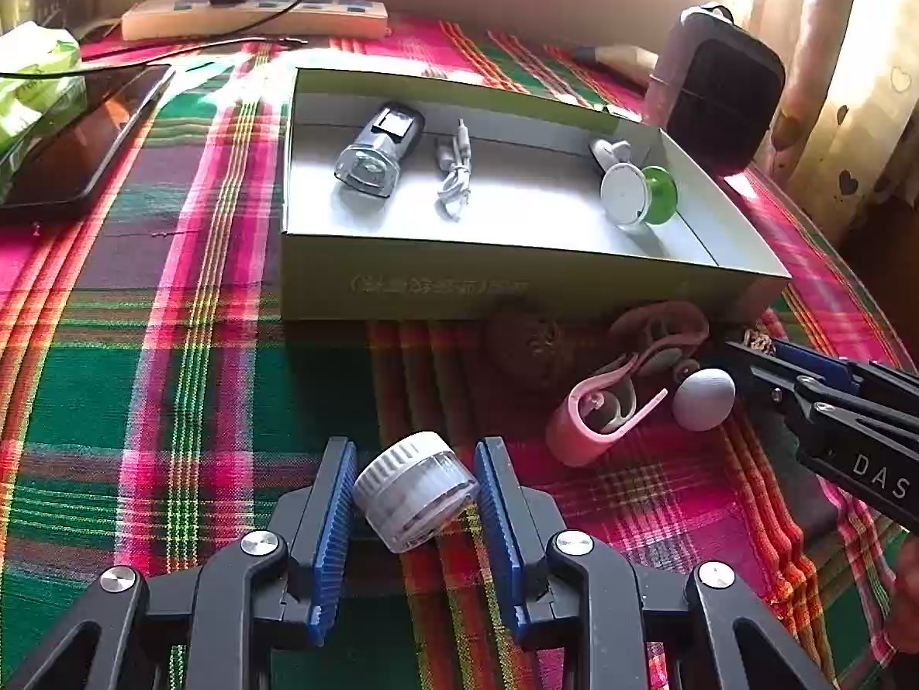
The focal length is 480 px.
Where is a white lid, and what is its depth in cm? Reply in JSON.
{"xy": [412, 494], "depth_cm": 10.0}
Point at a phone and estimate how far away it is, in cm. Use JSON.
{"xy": [67, 153], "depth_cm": 18.3}
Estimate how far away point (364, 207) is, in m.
0.199
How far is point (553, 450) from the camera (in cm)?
14.1
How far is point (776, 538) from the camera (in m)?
0.131
